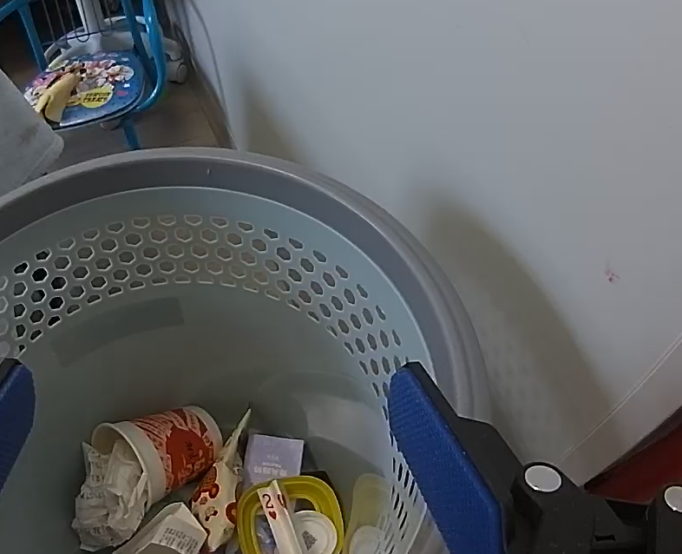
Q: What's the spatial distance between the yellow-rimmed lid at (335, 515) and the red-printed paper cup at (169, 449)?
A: 12.5 centimeters
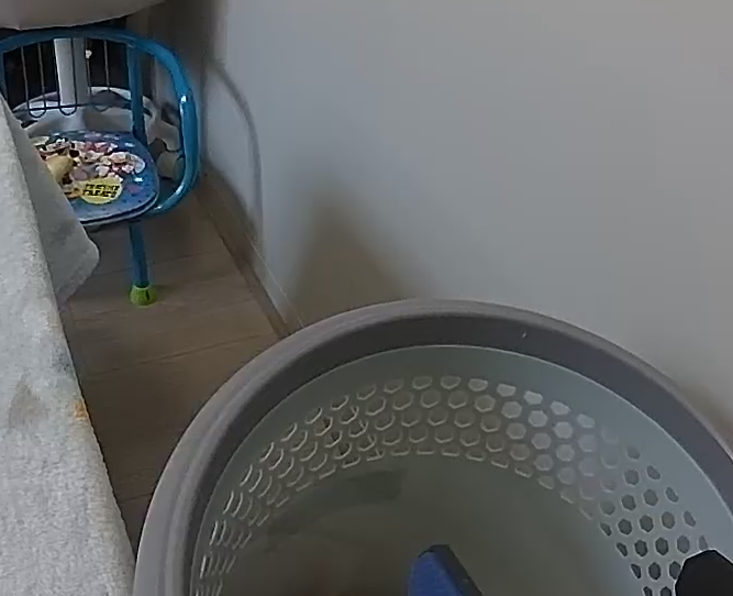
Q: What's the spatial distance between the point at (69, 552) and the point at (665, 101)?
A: 36.2 centimeters
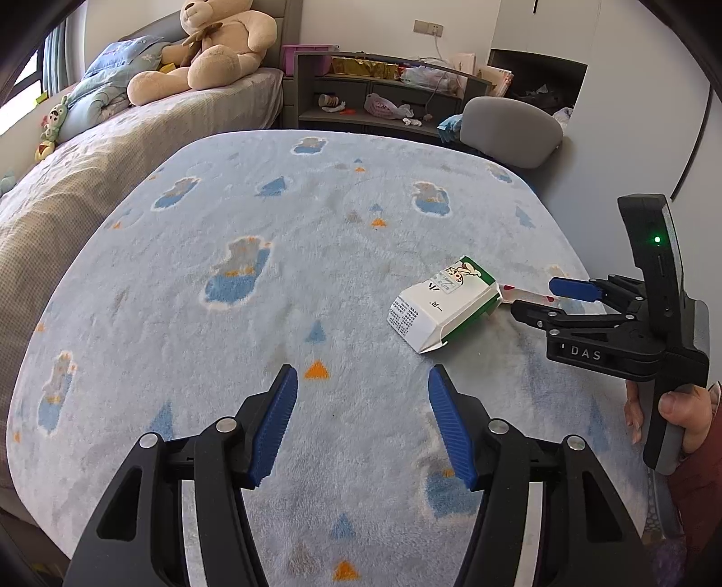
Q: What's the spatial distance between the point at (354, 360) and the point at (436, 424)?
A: 7.0 centimeters
